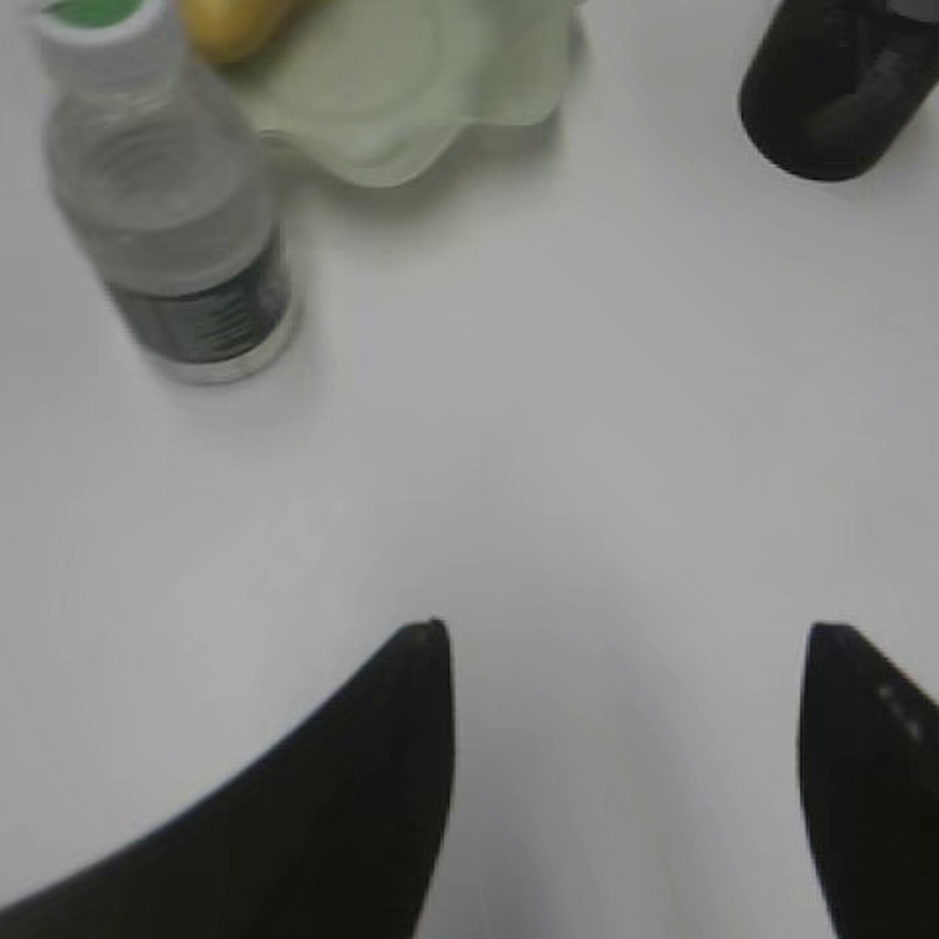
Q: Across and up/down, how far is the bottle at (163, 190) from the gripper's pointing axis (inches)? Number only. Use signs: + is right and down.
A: -4.9, -1.6
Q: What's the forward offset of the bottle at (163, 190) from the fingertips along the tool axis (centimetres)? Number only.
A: 17.2
